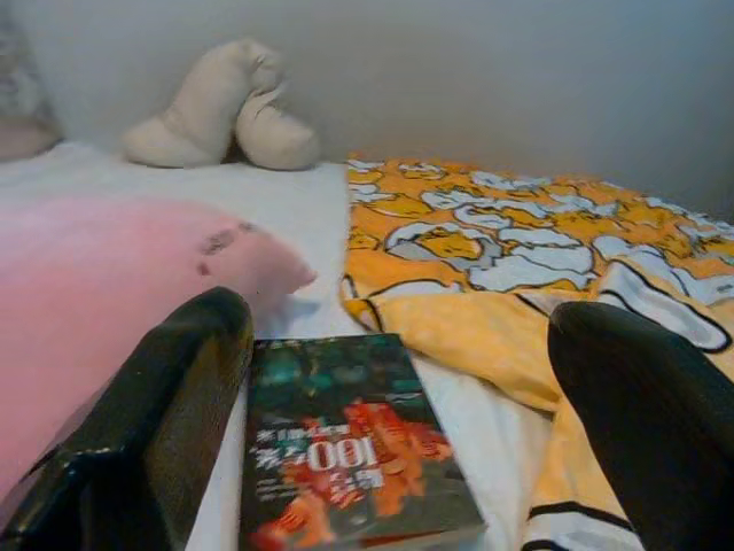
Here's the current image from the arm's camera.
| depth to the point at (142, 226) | 351 mm |
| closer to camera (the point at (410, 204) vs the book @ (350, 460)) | the book @ (350, 460) |
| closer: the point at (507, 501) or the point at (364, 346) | the point at (507, 501) |
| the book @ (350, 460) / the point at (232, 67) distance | 1083 mm |
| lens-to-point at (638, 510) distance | 76 mm |
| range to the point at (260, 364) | 397 mm |
